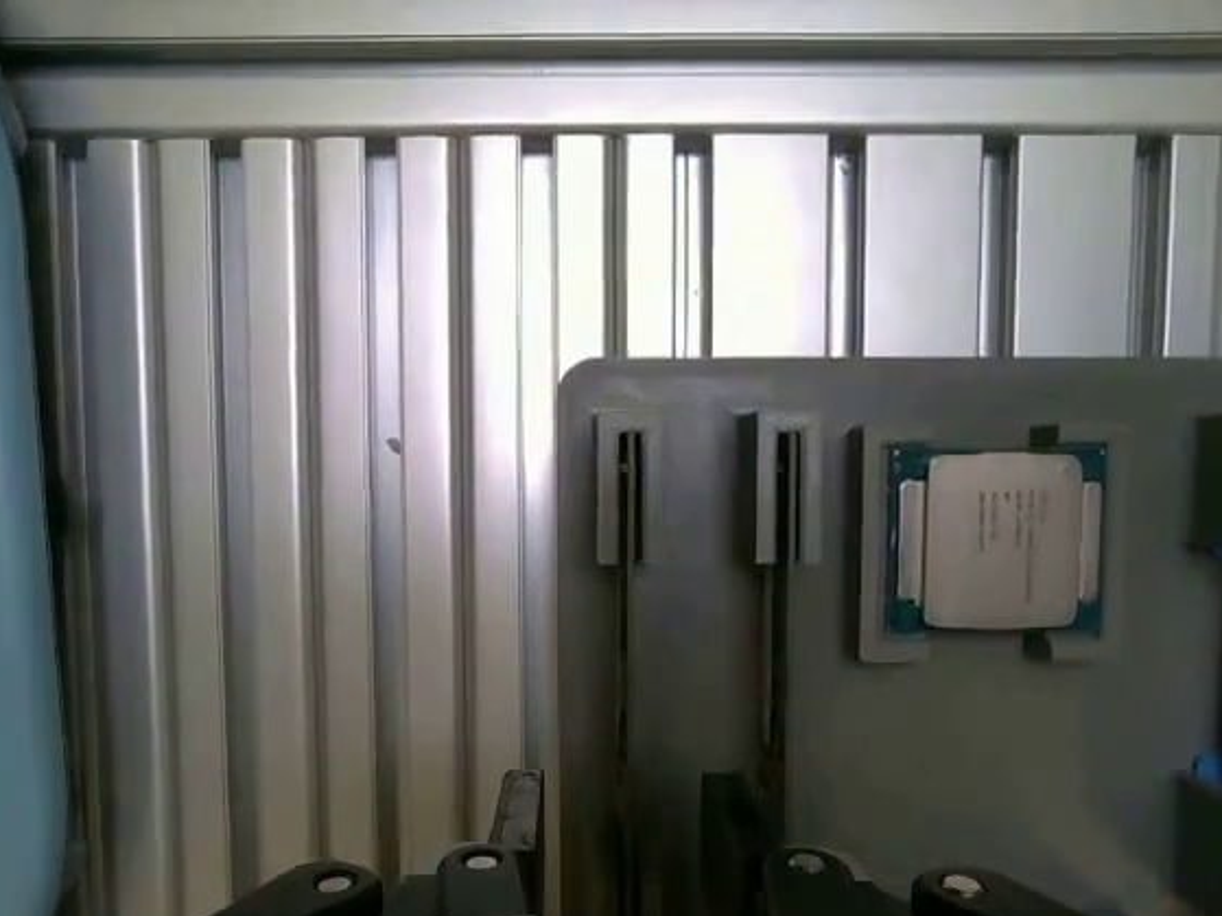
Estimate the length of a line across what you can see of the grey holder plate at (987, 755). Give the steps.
Real size ≈ 17.0 cm
Opposite edges: (560, 691), (1218, 691)
Apparent size = 1218 − 560 = 658 px
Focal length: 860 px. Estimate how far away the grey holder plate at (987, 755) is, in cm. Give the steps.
Depth = focal length × real size ÷ apparent size = 860 × 17.0 ÷ 658 = 22.2 cm
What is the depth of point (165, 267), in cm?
22.5
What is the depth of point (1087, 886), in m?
0.224
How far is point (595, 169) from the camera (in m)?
0.223
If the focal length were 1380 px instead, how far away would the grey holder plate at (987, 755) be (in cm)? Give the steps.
Depth = focal length × real size ÷ apparent size = 1380 × 17.0 ÷ 658 = 35.7 cm
